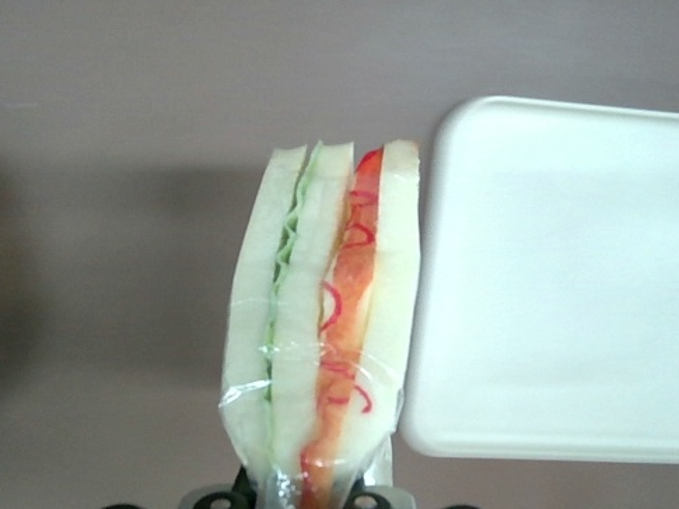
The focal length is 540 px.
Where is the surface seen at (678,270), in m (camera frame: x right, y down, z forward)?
(0.249, 0.012, 0.392)

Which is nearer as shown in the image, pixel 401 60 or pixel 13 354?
pixel 401 60

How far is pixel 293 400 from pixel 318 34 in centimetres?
27.6

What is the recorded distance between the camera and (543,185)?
37.2 cm

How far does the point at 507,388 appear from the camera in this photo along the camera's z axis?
41.2 cm

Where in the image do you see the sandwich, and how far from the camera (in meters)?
[319,361], 0.132 meters

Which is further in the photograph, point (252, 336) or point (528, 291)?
point (528, 291)

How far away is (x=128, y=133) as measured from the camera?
0.354 meters

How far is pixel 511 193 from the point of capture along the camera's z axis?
0.373 meters

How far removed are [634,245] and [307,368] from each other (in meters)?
0.339

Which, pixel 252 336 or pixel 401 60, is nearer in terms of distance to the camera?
pixel 252 336

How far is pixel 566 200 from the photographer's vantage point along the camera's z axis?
0.376m

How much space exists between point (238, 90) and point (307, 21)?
0.195ft

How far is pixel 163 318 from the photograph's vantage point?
1.274 ft

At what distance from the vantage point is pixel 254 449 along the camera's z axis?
0.409 ft

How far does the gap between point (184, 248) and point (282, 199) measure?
0.763 feet

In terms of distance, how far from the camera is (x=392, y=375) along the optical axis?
13.2 centimetres

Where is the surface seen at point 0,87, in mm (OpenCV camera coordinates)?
(-209, -103, 344)
